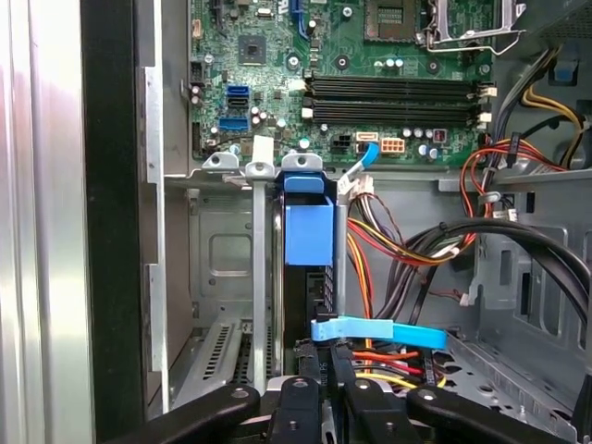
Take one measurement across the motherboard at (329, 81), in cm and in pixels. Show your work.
Real span ≈ 23.7 cm
Endpoints: (191, 79), (489, 84)
Apparent span = √((489 − 191)² + (84 − 79)²) = 298 px
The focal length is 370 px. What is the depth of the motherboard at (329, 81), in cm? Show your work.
Depth = focal length × real span / apparent span = 370 × 23.7 / 298 = 29.4 cm
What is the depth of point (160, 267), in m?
0.15
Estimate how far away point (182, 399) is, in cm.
18.5
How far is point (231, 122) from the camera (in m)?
0.29
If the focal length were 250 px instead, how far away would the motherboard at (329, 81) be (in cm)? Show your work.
Depth = focal length × real span / apparent span = 250 × 23.7 / 298 = 19.9 cm
